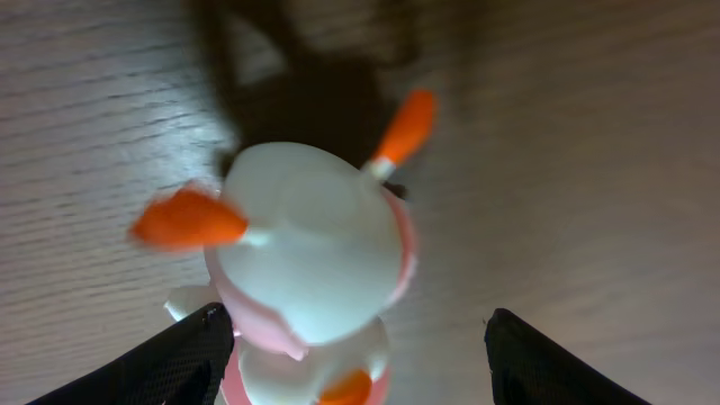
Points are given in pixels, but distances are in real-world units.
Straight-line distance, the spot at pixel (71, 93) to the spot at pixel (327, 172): 70 mm.
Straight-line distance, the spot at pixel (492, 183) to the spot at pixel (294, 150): 74 mm.
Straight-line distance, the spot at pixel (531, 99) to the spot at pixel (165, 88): 106 mm.
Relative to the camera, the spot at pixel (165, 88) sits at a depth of 96 mm.
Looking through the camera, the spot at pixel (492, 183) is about 132 mm away.
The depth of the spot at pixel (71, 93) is 94 mm.
